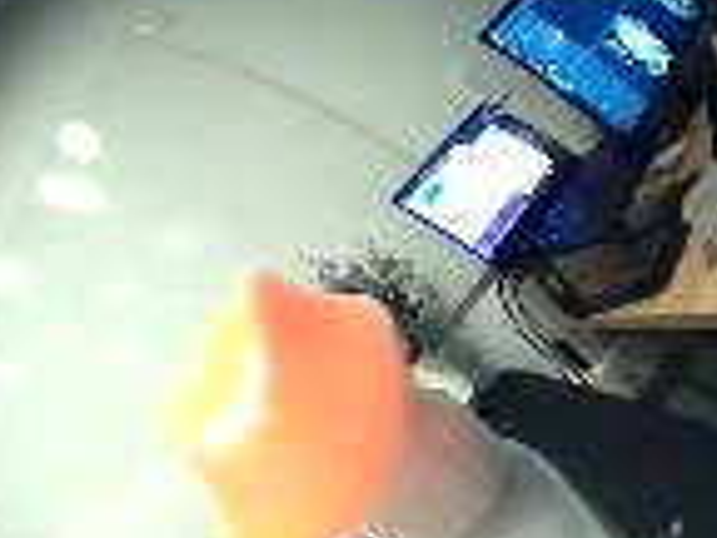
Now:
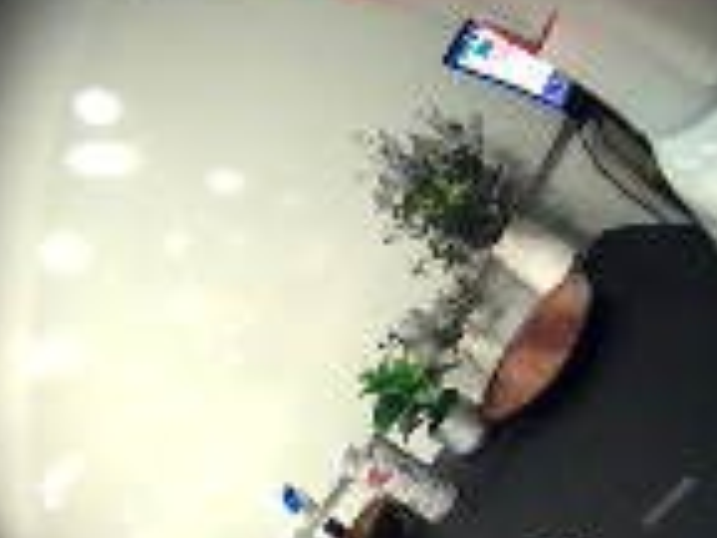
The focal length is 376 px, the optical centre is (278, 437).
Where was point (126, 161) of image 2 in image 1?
[93, 201]
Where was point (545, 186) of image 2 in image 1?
[460, 322]
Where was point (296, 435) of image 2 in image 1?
[199, 514]
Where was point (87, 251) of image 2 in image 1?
[32, 288]
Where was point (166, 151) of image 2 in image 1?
[130, 212]
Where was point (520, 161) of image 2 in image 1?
[448, 290]
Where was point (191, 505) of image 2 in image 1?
out of view
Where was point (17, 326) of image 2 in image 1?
out of view
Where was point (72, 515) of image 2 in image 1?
out of view
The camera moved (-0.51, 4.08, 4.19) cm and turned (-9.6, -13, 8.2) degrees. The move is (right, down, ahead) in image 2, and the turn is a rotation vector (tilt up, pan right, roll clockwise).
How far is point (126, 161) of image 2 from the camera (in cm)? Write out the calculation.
In image 1: (93, 201)
Lens distortion: too large to triangulate
Depth by eye ≈ 85.4 cm
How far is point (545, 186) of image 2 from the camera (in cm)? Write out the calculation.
In image 1: (460, 322)
Lens distortion: too large to triangulate
Depth by eye ≈ 54.4 cm
